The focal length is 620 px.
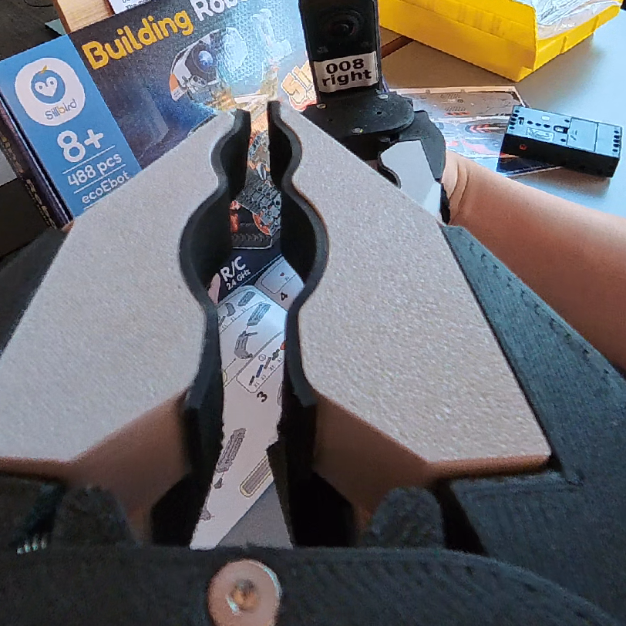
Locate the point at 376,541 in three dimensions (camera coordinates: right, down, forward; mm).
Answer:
(5, 20, 64)

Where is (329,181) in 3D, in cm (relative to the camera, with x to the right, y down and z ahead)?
(0.3, -2.3, 10.4)

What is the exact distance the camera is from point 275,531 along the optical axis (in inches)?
16.29

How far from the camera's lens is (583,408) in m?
0.08

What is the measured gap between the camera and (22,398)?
73mm

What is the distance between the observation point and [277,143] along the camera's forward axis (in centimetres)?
11.9

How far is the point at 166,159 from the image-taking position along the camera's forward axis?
10.7cm

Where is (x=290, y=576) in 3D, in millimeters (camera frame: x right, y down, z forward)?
(-2, 21, 58)

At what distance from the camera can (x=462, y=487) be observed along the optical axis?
0.07m

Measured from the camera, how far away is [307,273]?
10.4 cm

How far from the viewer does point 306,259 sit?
10.0 cm

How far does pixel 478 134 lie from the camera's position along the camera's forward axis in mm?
652
